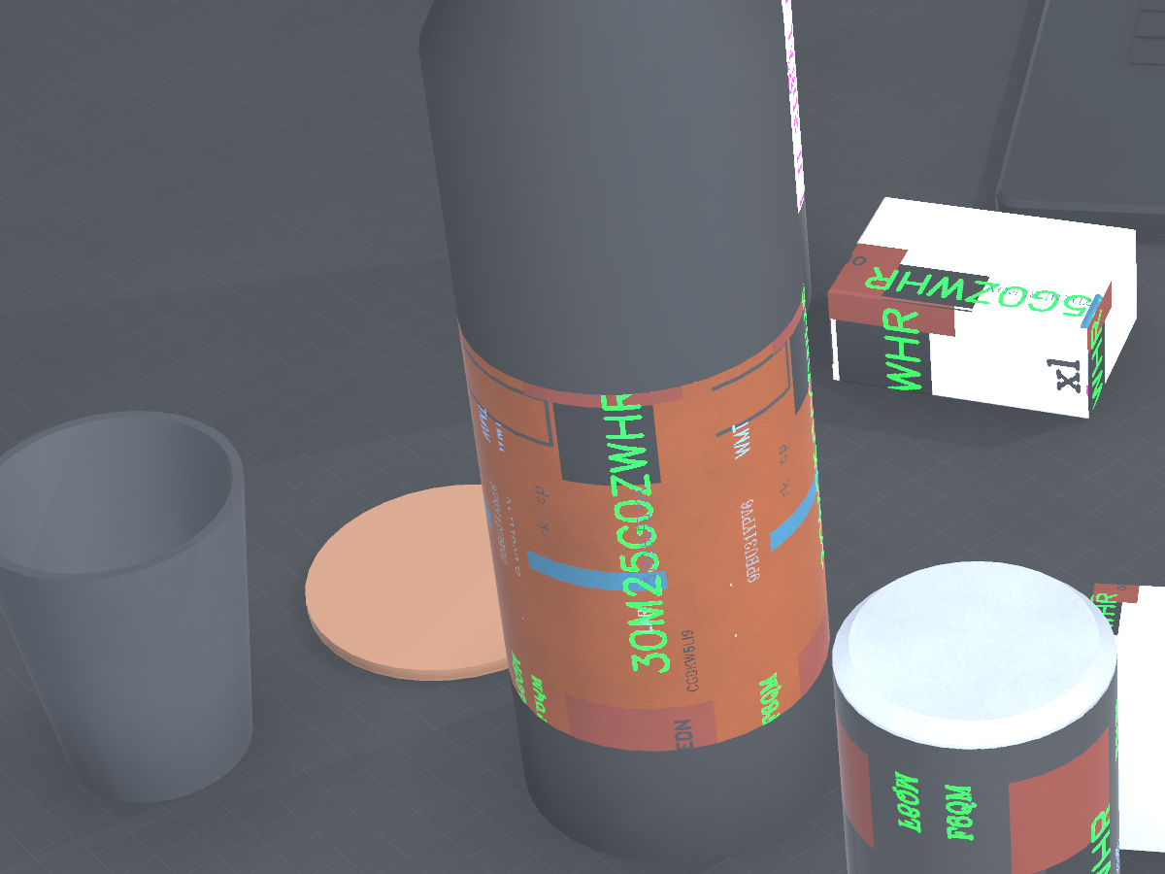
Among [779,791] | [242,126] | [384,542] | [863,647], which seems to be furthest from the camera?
[242,126]

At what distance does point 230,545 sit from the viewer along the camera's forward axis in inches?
36.50

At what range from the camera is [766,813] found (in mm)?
922

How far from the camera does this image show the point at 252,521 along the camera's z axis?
106.7 centimetres

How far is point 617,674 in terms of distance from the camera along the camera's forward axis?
2.908ft

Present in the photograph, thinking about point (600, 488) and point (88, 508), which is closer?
point (600, 488)

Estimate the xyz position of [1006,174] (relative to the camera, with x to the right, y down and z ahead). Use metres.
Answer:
(0.144, -0.089, 1.163)

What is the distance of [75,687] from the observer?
93.5 centimetres

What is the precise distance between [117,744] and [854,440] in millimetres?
260

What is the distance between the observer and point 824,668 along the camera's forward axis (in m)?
0.923

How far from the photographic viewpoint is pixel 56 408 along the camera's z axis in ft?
3.700

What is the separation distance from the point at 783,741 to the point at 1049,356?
0.658 feet

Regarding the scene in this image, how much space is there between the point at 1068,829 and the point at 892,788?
0.140 feet

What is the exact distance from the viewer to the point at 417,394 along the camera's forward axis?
1.113 m

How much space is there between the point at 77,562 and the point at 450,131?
228mm

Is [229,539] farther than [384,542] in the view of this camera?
No

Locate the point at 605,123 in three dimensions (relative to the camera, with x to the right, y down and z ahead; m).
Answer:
(0.005, -0.072, 0.788)
